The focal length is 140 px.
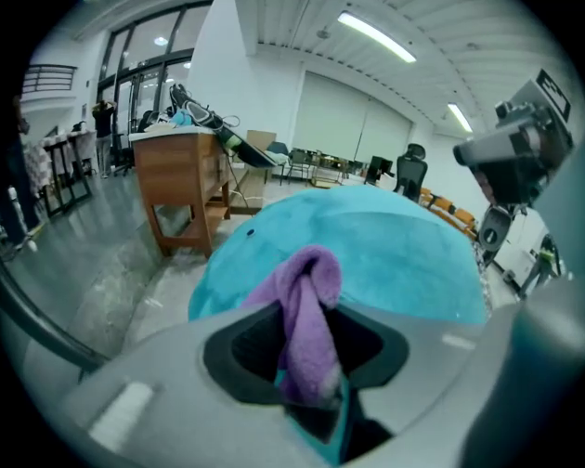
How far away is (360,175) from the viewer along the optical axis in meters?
3.511

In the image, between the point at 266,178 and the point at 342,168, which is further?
the point at 342,168

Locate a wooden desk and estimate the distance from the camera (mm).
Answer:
(186, 182), 576 mm

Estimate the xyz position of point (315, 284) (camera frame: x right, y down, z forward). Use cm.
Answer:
(1.4, 3.1, 8.2)

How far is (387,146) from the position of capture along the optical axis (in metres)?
3.100

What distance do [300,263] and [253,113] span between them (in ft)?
11.067

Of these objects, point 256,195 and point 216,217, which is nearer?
point 216,217

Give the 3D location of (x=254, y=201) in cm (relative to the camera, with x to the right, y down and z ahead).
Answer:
(-42.8, -36.3, 154.6)

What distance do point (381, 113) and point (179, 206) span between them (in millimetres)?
4672

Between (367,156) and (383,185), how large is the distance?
1.906m

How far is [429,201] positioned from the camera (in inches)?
122.92

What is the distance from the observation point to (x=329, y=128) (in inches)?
108.04

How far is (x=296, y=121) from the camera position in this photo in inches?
100.92

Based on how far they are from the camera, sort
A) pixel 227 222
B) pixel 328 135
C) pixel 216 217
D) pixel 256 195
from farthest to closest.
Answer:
pixel 328 135
pixel 256 195
pixel 227 222
pixel 216 217

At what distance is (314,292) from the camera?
0.080 m

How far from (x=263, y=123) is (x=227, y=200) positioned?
2287mm

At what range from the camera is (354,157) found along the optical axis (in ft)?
10.552

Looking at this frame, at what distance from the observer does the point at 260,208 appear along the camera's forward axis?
144.9 cm
